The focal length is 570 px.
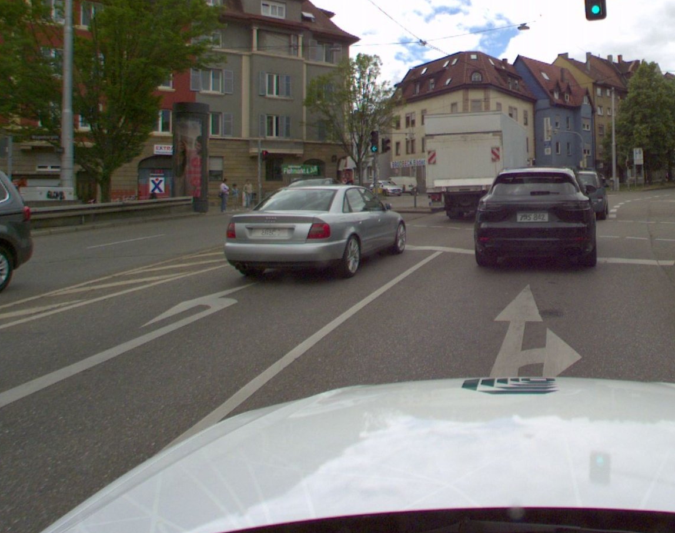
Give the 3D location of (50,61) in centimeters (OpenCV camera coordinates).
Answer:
(-980, -736, 2303)

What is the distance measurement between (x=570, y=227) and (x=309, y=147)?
42.0 meters

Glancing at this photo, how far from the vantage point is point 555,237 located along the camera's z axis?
7901mm

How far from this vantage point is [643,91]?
158ft

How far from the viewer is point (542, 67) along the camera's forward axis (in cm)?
6668

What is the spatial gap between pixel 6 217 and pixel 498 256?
6629mm

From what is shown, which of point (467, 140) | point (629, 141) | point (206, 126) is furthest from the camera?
point (629, 141)

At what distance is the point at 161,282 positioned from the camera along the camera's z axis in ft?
28.9

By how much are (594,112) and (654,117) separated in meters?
18.7

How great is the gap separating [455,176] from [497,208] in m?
9.49

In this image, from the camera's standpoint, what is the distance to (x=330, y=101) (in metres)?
44.5

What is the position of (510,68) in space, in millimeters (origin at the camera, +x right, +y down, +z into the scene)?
(20749, -23561, 64740)

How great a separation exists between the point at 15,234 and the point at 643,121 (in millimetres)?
53147

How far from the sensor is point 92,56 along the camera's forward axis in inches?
972

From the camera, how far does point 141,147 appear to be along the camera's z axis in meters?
23.9

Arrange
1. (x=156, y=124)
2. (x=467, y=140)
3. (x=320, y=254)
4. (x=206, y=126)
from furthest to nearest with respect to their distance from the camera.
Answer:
(x=206, y=126) → (x=156, y=124) → (x=467, y=140) → (x=320, y=254)

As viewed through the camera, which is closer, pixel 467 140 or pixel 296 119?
pixel 467 140

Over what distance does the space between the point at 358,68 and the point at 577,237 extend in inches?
1383

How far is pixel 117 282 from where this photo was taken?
9.22 metres

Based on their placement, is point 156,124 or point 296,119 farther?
point 296,119

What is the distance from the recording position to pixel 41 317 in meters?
7.17

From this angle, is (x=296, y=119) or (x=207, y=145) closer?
(x=207, y=145)

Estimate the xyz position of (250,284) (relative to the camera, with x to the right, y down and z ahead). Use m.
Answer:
(-1.04, 0.20, 8.40)
